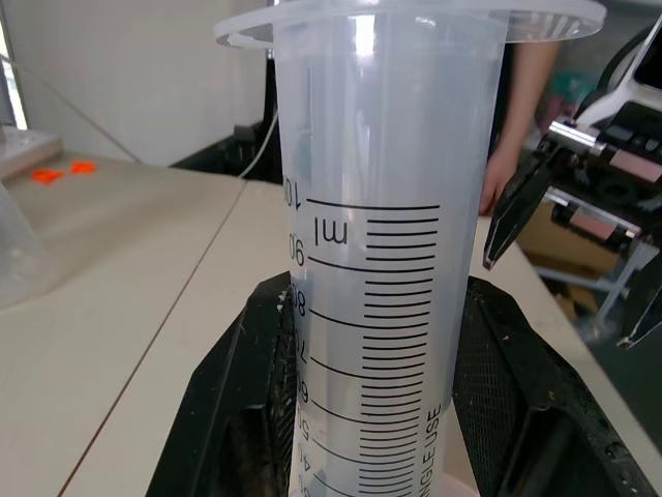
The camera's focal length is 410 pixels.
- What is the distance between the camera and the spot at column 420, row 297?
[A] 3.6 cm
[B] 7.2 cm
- B
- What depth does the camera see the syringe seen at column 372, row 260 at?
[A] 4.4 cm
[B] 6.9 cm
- B
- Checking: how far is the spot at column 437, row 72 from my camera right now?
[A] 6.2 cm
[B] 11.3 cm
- A
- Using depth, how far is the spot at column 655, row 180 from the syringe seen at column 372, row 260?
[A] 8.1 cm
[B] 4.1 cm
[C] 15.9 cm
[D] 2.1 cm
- C
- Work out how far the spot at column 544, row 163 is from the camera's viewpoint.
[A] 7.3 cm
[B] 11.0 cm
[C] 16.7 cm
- C
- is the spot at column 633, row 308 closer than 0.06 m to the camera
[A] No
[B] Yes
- A
